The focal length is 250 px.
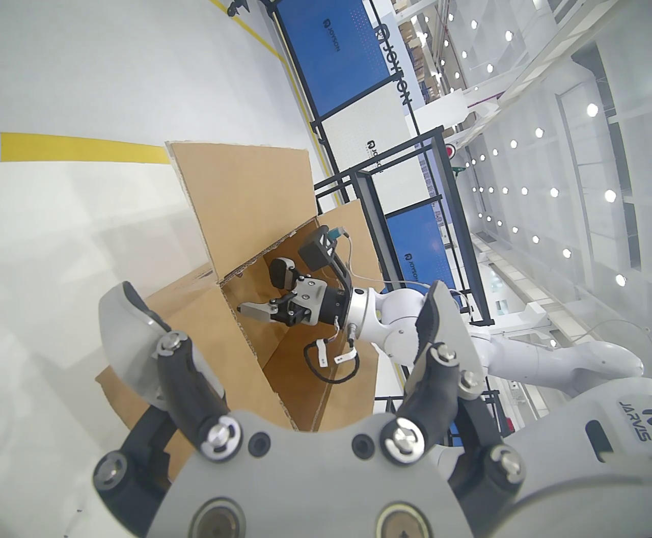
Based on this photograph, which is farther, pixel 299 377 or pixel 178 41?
pixel 178 41

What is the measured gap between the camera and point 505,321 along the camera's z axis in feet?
14.940

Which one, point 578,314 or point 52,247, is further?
point 578,314

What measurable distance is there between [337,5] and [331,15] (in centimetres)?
10.7

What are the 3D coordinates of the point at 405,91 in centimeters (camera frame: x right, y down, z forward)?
(101.4, -197.4, 255.7)

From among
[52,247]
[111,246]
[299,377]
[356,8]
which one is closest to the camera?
[52,247]

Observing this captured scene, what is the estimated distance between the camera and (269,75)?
2.388 metres

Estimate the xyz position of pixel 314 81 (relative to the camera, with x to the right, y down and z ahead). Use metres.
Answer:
(0.027, -2.374, 2.936)

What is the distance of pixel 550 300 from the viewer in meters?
4.335

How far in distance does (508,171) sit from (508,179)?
163 millimetres

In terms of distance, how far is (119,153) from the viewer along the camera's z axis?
95.7 centimetres

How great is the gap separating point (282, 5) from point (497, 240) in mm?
6061

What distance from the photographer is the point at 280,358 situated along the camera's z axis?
47.3 cm

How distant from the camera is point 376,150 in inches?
111.64

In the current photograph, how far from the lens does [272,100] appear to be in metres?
2.299

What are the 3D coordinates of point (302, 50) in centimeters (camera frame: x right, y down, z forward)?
(-11.7, -275.0, 287.3)

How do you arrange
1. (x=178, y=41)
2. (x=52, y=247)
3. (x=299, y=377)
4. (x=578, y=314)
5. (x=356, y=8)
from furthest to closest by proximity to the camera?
(x=578, y=314), (x=356, y=8), (x=178, y=41), (x=299, y=377), (x=52, y=247)

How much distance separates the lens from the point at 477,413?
7.2 cm

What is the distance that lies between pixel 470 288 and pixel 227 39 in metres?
2.570

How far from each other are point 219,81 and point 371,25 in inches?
79.34

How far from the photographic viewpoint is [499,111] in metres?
4.129

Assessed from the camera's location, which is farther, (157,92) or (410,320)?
(157,92)

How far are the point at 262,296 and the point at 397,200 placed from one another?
278.7 centimetres
